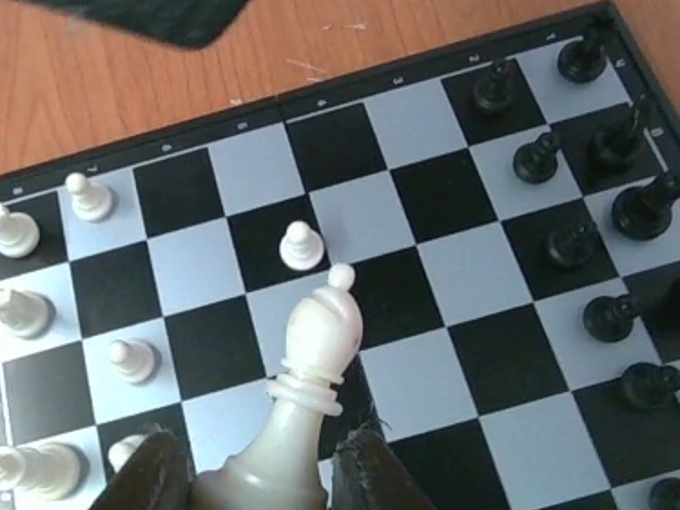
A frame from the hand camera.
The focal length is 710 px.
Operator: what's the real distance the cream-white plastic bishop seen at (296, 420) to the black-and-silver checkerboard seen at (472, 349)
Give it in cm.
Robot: Straight line: 17.4cm.
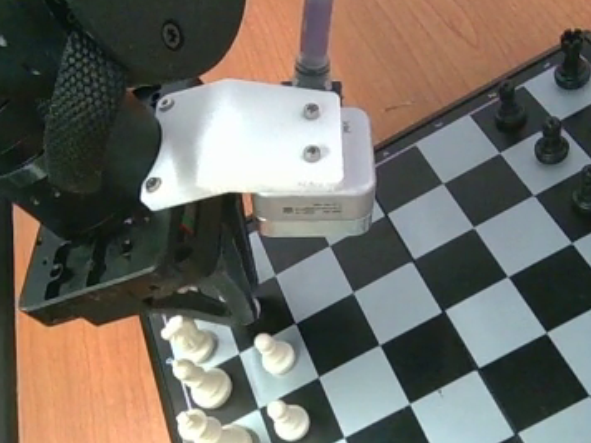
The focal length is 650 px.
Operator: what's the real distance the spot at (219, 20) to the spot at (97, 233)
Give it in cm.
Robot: Straight line: 10.3cm.
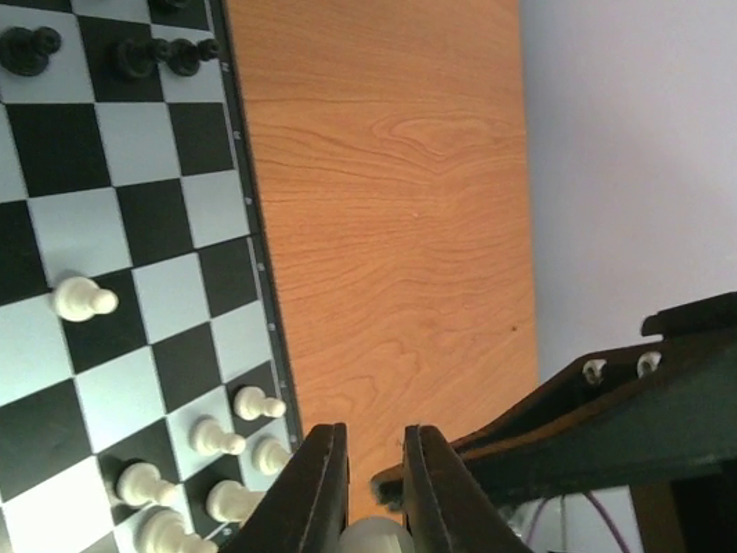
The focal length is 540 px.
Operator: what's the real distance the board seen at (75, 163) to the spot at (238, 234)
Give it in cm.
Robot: Straight line: 8.1cm.
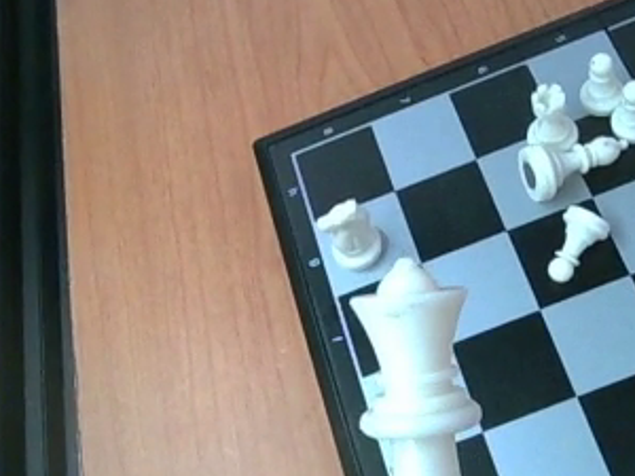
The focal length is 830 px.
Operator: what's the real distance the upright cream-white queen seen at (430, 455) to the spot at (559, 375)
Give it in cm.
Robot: Straight line: 18.3cm.
